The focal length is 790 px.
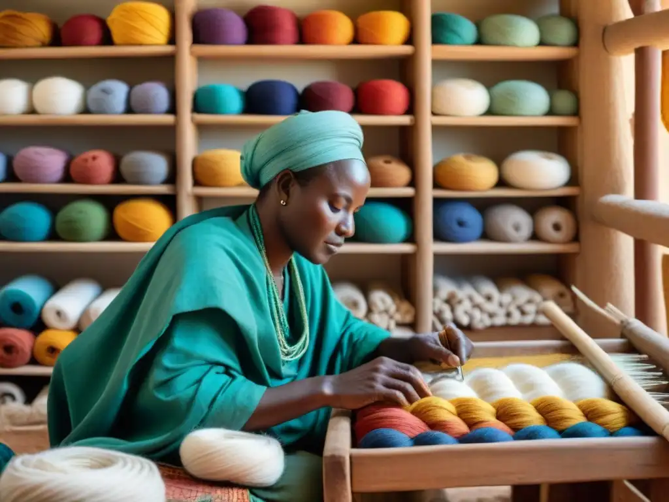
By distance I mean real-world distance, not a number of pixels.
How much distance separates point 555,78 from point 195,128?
5.52ft

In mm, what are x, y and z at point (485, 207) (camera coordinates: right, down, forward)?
(707, -204, 3693)

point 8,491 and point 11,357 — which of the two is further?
point 11,357

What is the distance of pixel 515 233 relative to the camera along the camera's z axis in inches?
134

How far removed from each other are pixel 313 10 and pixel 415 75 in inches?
25.8

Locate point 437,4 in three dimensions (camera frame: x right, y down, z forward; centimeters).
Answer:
(48, -114, 364)

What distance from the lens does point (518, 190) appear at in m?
3.37

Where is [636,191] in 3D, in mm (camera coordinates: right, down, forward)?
(1169, -232, 3051)

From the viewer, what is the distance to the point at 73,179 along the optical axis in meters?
3.40

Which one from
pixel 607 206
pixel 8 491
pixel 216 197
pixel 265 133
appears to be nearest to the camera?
pixel 8 491

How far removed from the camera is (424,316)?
335 cm

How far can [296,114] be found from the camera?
1652mm

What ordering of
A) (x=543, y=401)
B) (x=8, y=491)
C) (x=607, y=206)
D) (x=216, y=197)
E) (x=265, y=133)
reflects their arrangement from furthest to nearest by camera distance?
(x=216, y=197) > (x=607, y=206) > (x=265, y=133) > (x=543, y=401) > (x=8, y=491)

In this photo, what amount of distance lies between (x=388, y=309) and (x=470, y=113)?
2.95 ft

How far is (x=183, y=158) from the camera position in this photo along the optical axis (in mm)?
3303

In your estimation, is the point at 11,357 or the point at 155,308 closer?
the point at 155,308

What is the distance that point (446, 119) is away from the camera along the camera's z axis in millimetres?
3312

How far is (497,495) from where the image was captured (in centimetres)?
241

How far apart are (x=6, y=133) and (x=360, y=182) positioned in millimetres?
2577

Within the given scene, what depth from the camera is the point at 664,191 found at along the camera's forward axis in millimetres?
3547

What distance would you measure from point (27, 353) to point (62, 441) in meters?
1.72

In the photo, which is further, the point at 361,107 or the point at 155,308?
the point at 361,107

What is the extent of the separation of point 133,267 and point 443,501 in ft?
6.81
